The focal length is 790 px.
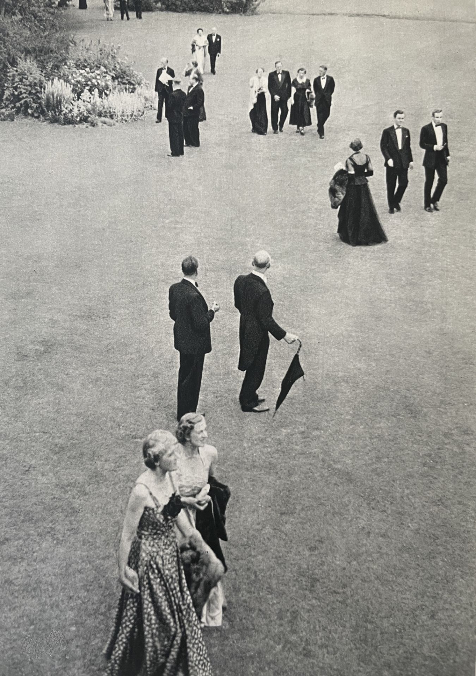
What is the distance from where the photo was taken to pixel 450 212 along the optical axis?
474 inches

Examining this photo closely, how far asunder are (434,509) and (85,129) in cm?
1173

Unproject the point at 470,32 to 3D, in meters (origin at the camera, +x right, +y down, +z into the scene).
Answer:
(2.10, -2.75, 7.09)

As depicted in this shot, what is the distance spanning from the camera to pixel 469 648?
188 inches

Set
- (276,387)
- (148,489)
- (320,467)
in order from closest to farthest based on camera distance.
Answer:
(148,489), (320,467), (276,387)

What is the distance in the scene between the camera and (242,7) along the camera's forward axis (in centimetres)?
1057

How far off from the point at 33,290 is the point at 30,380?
241cm

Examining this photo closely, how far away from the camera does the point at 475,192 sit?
505 inches

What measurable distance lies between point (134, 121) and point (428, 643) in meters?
12.9

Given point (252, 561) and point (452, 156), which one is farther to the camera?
point (452, 156)

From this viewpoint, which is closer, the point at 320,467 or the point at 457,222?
the point at 320,467

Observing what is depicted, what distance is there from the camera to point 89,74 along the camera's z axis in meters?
15.3

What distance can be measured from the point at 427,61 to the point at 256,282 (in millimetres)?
3897

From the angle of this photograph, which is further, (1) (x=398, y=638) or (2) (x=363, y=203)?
(2) (x=363, y=203)

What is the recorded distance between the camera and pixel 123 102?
15453 millimetres

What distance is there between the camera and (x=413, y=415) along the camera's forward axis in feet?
23.8

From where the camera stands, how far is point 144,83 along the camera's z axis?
585 inches

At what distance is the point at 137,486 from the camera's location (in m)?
4.16

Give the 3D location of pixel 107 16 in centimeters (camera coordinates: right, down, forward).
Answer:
(-192, -473, 1155)

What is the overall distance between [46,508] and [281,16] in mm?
7262

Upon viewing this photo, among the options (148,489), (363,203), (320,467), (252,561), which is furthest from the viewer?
(363,203)

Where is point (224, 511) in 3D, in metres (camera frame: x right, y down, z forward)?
(-0.09, 1.08, 4.88)

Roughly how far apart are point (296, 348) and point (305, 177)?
5791mm
